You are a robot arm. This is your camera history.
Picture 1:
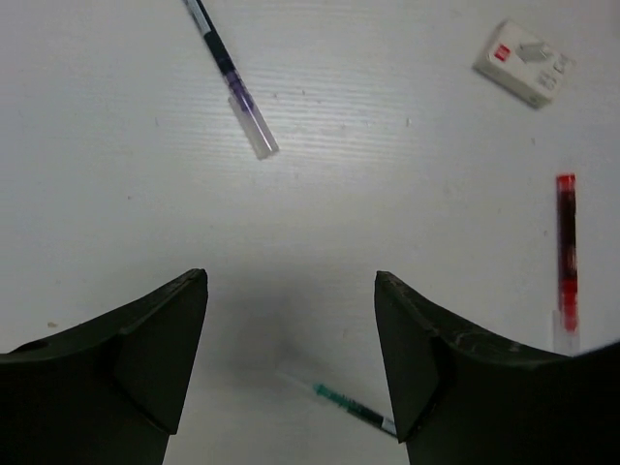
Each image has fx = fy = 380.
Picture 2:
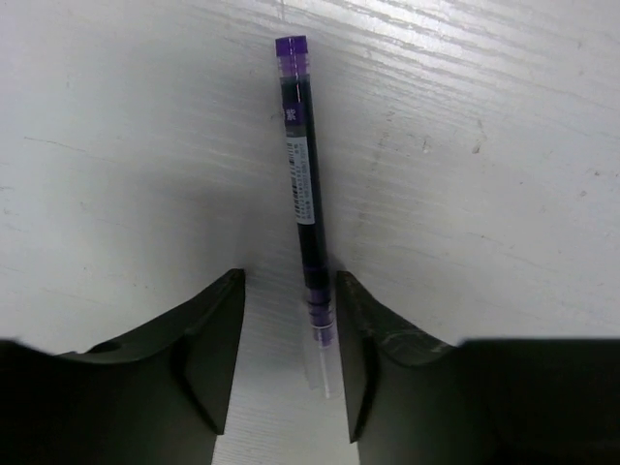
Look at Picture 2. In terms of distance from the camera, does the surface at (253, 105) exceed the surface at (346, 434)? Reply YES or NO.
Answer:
NO
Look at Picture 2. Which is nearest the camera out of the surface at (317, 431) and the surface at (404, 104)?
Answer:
The surface at (404, 104).
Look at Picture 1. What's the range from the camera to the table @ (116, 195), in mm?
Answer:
Its depth is about 248 millimeters.
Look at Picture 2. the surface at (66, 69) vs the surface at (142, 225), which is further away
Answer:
The surface at (142, 225), I'd say.
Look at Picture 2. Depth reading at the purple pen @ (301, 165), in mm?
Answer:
It's roughly 126 millimeters from the lens.
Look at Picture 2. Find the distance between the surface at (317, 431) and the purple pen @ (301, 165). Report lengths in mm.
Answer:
138 millimeters
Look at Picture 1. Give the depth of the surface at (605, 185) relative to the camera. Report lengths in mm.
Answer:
It's about 270 millimeters away.
